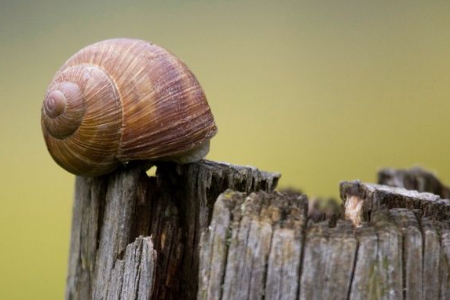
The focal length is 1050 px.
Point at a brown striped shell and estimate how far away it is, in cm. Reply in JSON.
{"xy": [125, 109], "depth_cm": 23.8}
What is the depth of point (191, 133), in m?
0.24
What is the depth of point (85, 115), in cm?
24.0
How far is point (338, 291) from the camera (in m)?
0.20
